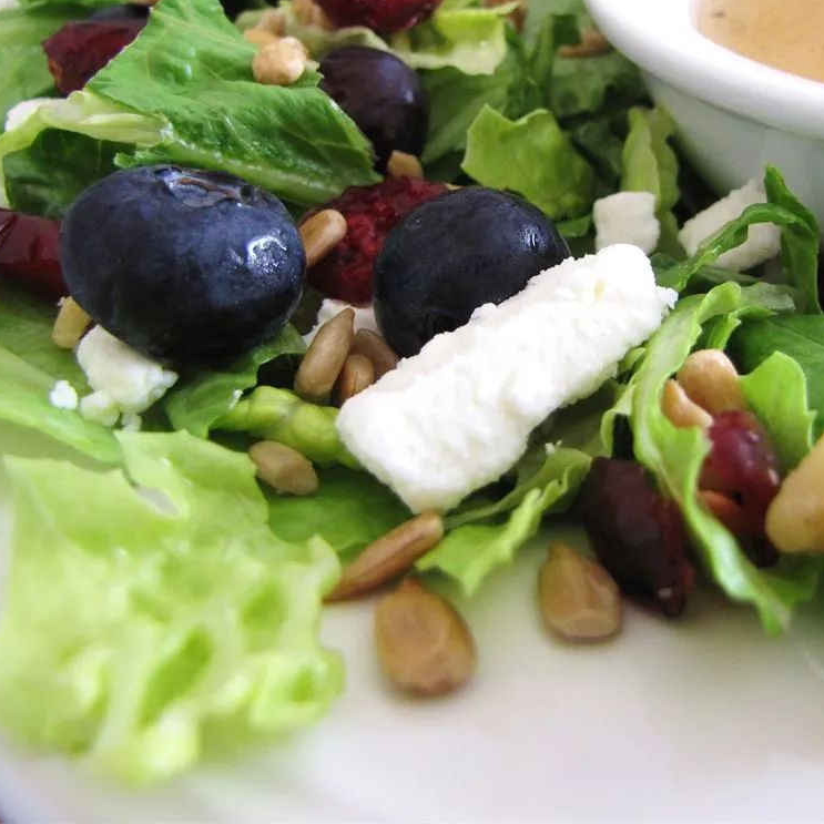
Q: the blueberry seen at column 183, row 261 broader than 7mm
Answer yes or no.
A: yes
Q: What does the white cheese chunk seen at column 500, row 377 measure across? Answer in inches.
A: roughly 0.3in
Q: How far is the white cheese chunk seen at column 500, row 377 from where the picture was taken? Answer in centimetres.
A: roughly 11.9cm
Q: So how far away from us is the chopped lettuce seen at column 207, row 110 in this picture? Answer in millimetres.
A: roughly 146mm
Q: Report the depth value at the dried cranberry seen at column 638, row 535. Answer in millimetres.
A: roughly 111mm
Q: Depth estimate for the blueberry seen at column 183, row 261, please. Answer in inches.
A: roughly 4.8in
